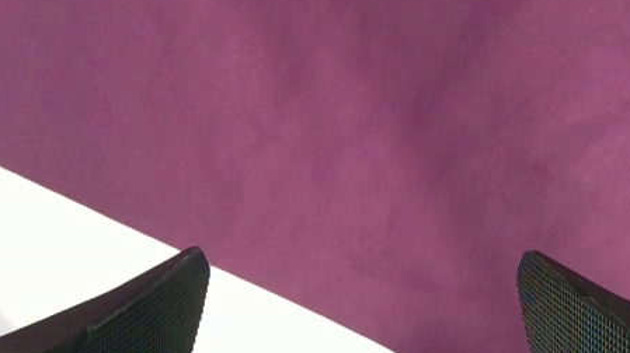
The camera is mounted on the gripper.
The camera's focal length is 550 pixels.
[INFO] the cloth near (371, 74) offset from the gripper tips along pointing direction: 15.6 cm
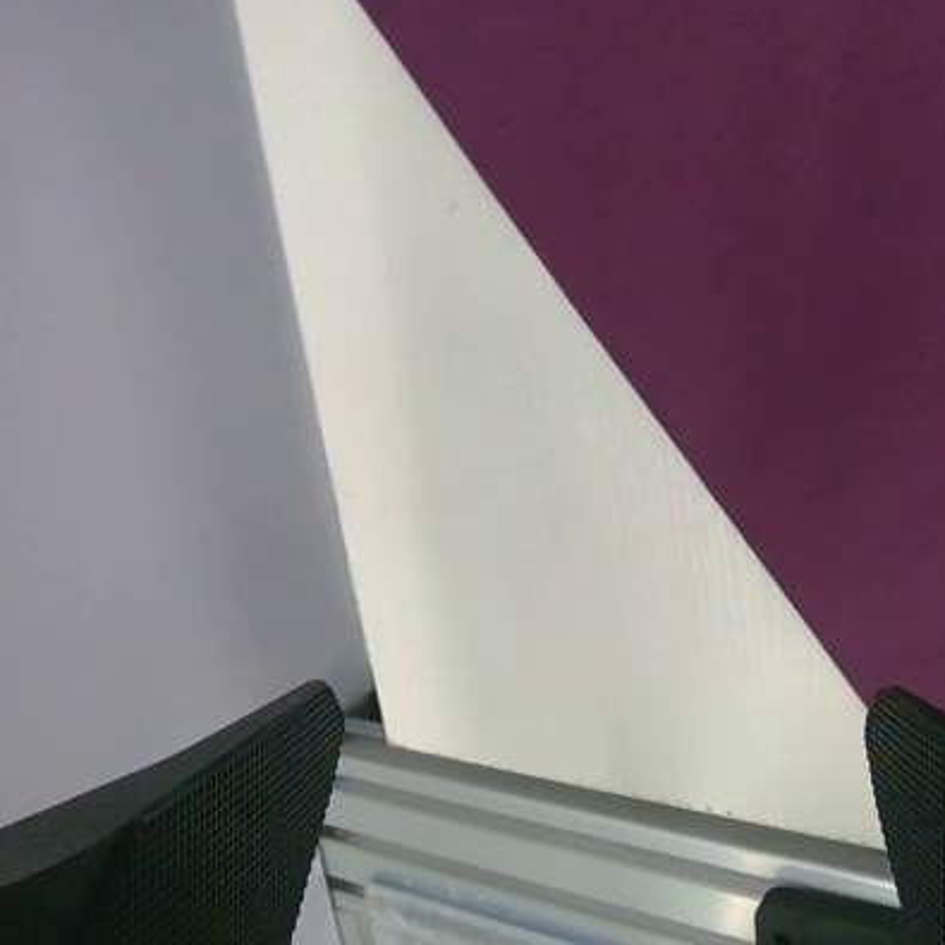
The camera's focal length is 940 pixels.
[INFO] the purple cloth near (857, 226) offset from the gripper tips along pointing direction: 13.0 cm
